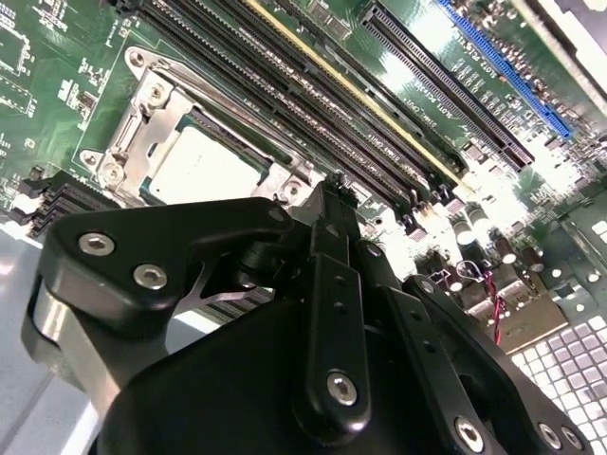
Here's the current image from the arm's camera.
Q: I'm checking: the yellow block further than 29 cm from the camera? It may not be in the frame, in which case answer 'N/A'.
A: N/A
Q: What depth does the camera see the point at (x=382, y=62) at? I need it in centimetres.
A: I'd say 14.1 cm.
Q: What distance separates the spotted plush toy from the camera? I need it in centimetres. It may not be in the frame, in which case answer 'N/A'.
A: N/A
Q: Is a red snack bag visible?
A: no
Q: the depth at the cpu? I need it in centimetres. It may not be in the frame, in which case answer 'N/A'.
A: Approximately 16.4 cm.
